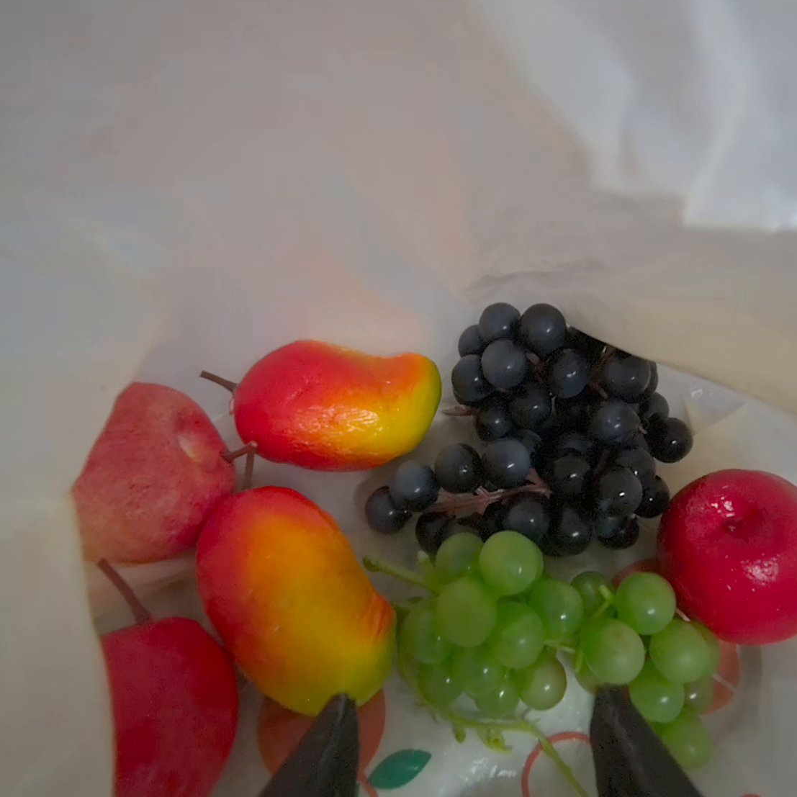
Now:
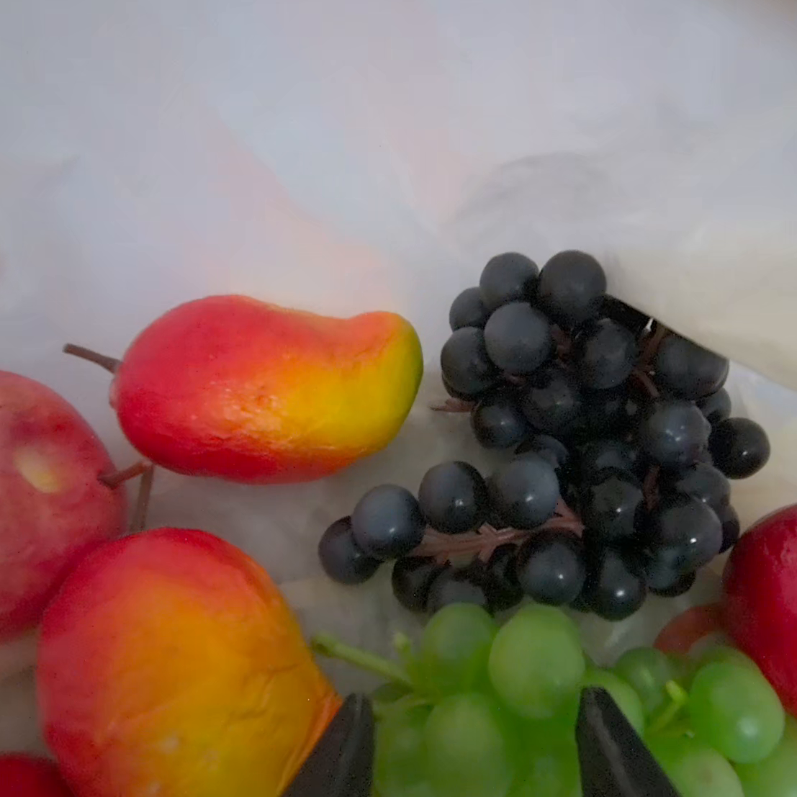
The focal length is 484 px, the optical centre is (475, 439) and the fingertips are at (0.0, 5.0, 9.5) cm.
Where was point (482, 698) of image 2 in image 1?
[472, 579]
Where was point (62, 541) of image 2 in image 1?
[207, 492]
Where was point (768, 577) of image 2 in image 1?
[678, 524]
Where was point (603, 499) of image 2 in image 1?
[562, 469]
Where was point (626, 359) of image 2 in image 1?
[581, 376]
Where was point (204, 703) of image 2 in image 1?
[302, 583]
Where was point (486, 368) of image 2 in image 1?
[483, 384]
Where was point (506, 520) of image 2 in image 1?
[495, 484]
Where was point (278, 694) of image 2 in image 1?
[345, 584]
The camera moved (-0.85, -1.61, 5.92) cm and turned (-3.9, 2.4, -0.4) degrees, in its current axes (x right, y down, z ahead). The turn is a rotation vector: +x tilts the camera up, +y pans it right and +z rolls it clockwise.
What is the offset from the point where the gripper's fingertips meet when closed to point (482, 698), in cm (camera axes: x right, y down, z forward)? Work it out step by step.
Match in image 1: (472, 579)
Lens distortion: small
Without the rotation = (472, 579) rotated by (3.9, -2.4, 0.4) degrees = (451, 544)
Shift in y = 544 - 698 = -154 px
Pixels from centre = 544 - 439 = 105 px
Depth = (focal length * move down - pixels from centre * move ahead) / shift = (484 * (-1.61) - 105 * 5.92) / (-154) = (-779.24 - 621.6) / (-154) = -1400.84 / (-154) = 9.1 cm
Right of the camera ≈ 0.1 cm
Down from the camera ≈ 4.5 cm
Offset = (right, down, depth) - fingertips = (0.1, 4.5, 9.1) - (0.0, 5.0, 9.5) = (0.1, -0.5, -0.4) cm
If I closed now, would that point be between the fingertips? yes
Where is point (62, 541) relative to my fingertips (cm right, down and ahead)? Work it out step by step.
Match in image 1: (207, 492)
Lens distortion: small
Without the rotation = (207, 492) rotated by (3.9, -2.4, 0.4) degrees = (181, 458)
Shift in x = 181 - 62 = 119 px
Pixels from centre = 181 - 475 = -294 px
Depth = (focal length * move right - pixels from centre * move ahead) / shift = (484 * (-0.85) - (-294) * 5.92) / 119 = (-411.4 - (-1740.48)) / 119 = 1329.08 / 119 = 11.2 cm
Right of the camera ≈ -9.6 cm
Down from the camera ≈ 2.2 cm
Offset = (right, down, depth) - fingertips = (-9.6, 2.2, 11.2) - (0.0, 5.0, 9.5) = (-9.6, -2.8, 1.7) cm
If I closed now, would that point be between the fingertips? no
